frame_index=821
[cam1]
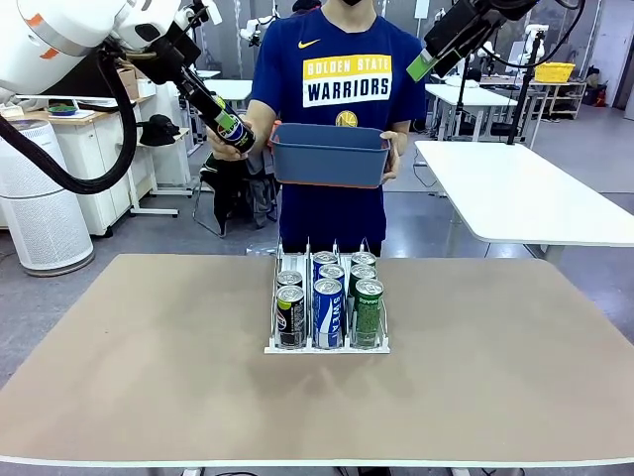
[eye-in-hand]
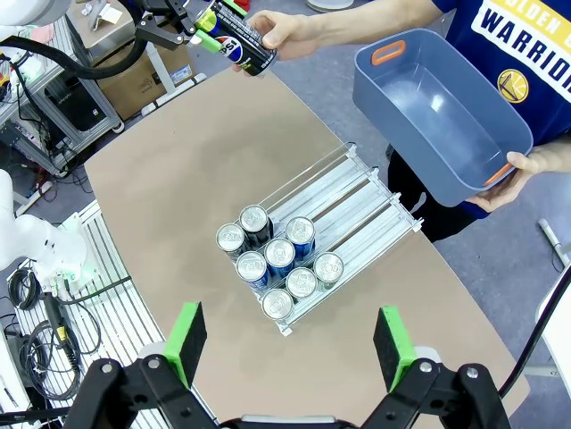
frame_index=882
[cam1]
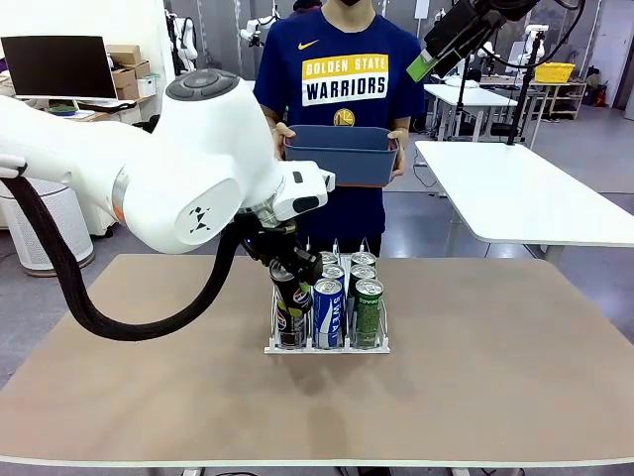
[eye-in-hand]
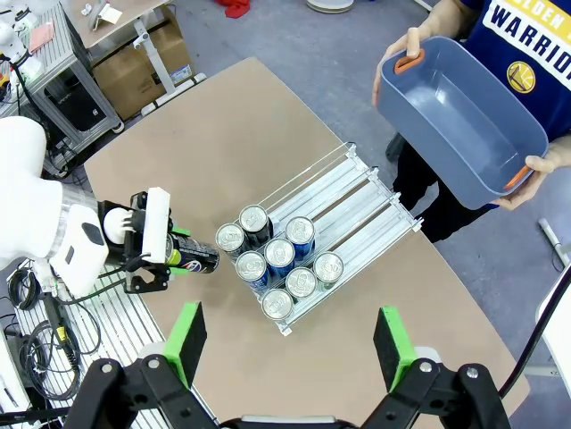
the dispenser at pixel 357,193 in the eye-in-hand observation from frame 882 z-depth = 708 millimeters
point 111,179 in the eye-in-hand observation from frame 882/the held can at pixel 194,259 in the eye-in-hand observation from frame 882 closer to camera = the held can at pixel 194,259 in the eye-in-hand observation from frame 882
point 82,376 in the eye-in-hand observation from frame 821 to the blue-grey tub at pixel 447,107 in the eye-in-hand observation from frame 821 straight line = 1113 millimeters
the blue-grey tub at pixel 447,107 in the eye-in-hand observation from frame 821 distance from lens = 511 millimeters
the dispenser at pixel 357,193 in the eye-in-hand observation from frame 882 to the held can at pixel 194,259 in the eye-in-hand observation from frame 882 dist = 399 millimeters
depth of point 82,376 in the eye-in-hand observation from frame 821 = 714 millimeters
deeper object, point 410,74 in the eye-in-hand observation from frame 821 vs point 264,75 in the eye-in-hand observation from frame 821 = point 264,75 in the eye-in-hand observation from frame 821
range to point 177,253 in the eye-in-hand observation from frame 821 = 691 millimeters
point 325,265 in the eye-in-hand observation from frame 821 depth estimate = 523 millimeters
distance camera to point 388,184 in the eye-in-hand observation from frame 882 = 1694 millimeters
